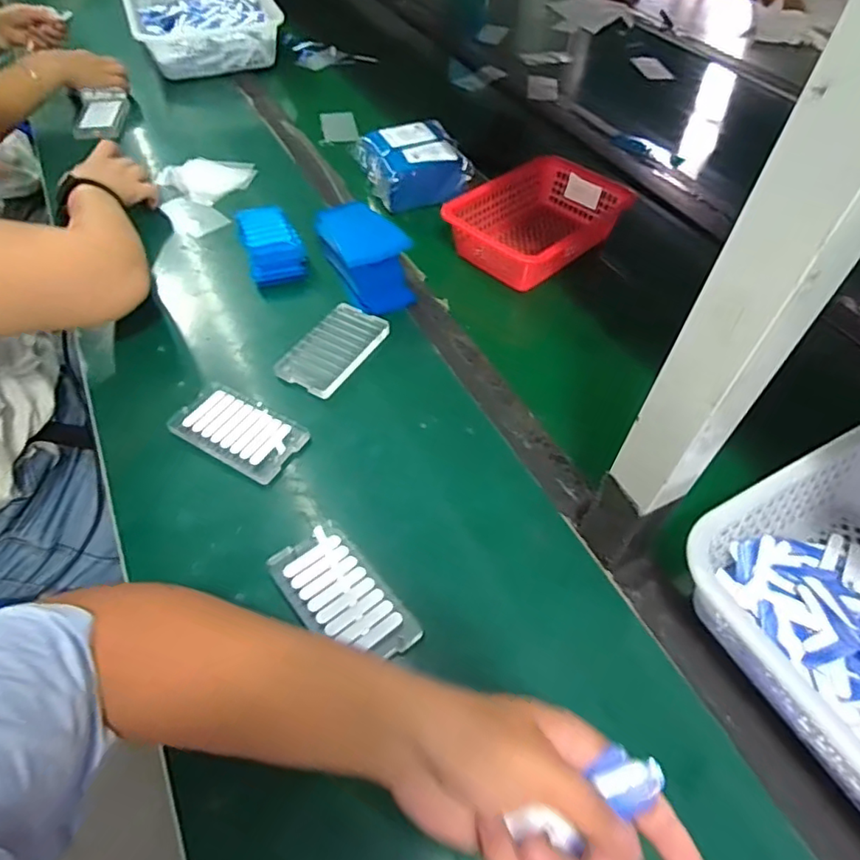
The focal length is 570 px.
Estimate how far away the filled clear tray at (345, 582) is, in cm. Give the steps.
Edges: (295, 545), (390, 659)
Physical size ≈ 11.5 cm
Size in pixels = √((390 − 295)² + (659 − 545)²) = 148 px
Depth = focal length × physical size / size in pixels = 570 × 11.5 / 148 = 44.3 cm
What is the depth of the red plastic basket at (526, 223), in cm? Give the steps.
Edges: (462, 258), (612, 180)
Physical size ≈ 22.2 cm
Size in pixels = √((612 − 462)² + (258 − 180)²) = 169 px
Depth = focal length × physical size / size in pixels = 570 × 22.2 / 169 = 74.9 cm
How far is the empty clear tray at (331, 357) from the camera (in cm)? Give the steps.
Edges: (274, 373), (389, 324)
Physical size ≈ 13.4 cm
Size in pixels = √((389 − 274)² + (373 − 324)²) = 125 px
Depth = focal length × physical size / size in pixels = 570 × 13.4 / 125 = 61.1 cm
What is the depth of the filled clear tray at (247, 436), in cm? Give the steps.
Edges: (182, 408), (285, 467)
Physical size ≈ 11.4 cm
Size in pixels = √((285 − 182)² + (467 − 408)²) = 119 px
Depth = focal length × physical size / size in pixels = 570 × 11.4 / 119 = 54.6 cm
